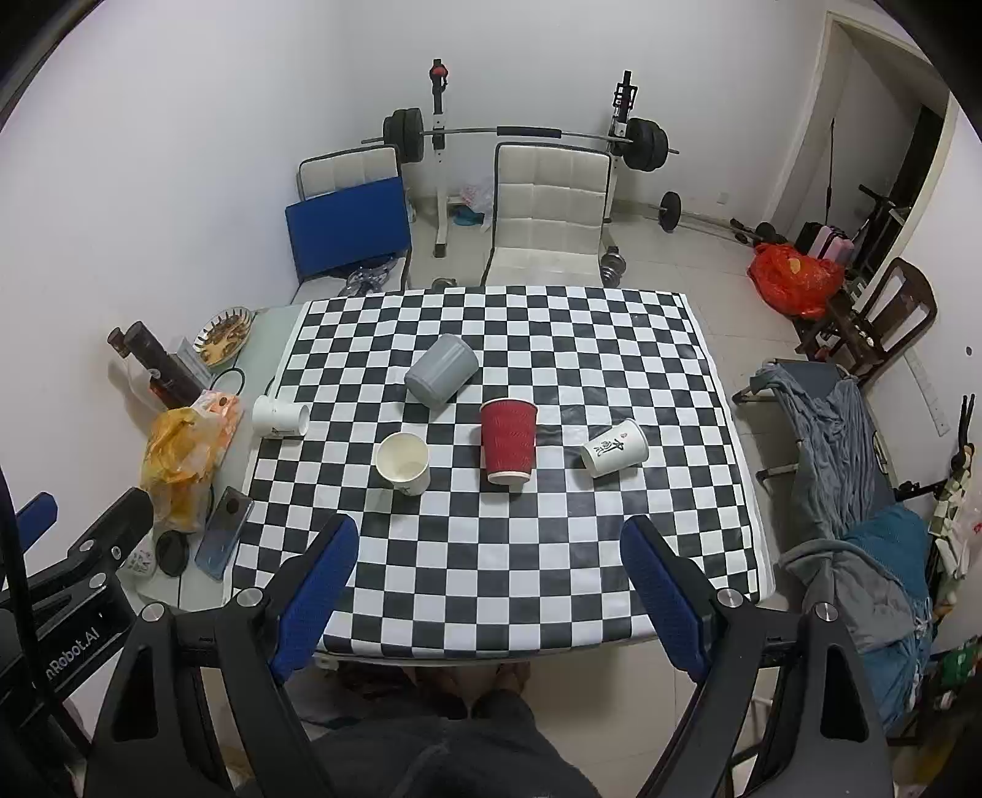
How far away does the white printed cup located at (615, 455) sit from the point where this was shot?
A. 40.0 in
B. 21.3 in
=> B. 21.3 in
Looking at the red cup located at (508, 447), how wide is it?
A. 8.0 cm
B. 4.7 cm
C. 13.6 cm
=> A. 8.0 cm
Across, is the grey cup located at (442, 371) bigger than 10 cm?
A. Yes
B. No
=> B. No
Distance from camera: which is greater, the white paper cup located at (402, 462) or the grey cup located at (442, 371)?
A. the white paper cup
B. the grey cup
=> B. the grey cup
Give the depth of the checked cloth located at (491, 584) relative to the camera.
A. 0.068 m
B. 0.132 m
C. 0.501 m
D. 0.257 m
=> C. 0.501 m
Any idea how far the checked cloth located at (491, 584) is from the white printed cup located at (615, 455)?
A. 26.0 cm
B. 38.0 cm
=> A. 26.0 cm
